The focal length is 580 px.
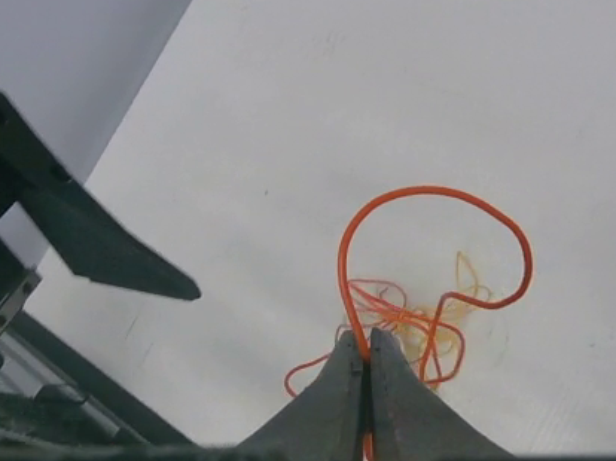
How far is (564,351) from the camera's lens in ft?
1.504

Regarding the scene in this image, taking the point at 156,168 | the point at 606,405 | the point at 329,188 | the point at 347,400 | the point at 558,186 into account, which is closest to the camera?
the point at 347,400

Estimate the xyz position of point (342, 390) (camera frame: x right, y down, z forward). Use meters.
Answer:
(0.006, 0.028, 0.099)

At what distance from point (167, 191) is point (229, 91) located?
0.488 feet

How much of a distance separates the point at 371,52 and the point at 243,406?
41.5 cm

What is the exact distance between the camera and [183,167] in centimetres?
75.3

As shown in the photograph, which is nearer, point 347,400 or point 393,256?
point 347,400

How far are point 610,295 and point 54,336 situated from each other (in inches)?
25.59

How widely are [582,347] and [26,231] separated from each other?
751 mm

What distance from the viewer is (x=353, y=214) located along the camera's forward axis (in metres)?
0.607

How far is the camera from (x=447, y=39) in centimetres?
63.0

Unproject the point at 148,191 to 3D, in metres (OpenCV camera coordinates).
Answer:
(-0.201, -0.049, 0.768)

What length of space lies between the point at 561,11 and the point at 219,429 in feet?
1.799

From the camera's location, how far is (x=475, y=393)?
482 mm

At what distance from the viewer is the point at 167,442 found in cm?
61.8

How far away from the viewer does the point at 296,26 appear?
2.455 ft

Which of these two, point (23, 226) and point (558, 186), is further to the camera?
point (23, 226)

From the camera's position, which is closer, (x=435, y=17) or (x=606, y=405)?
(x=606, y=405)

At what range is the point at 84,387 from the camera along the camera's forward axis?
0.701m

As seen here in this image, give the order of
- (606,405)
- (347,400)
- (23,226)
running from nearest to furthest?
(347,400) → (606,405) → (23,226)

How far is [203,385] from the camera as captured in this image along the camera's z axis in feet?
2.041

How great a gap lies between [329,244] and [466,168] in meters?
0.159

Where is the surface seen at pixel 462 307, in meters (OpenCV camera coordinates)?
(0.140, 0.070, 0.515)
